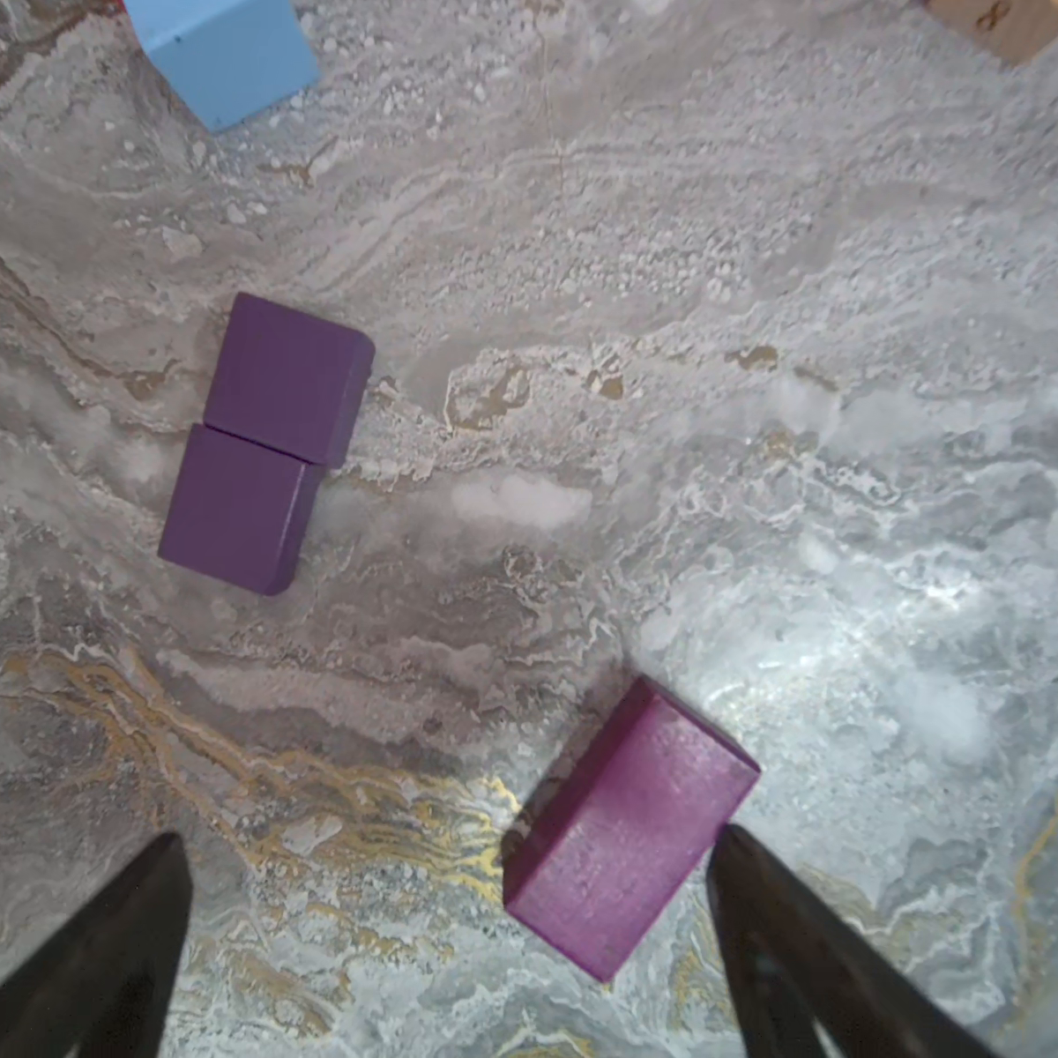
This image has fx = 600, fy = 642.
How long would a straight line from the orange block @ [1024, 34] to the light-blue wooden cube @ [231, 53] be? Answer: ~0.167 meters
How long is the purple brick @ [648, 799] please? Answer: ~0.059 meters
Let me know the depth of the orange block @ [1024, 34]. Answer: ~0.125 meters
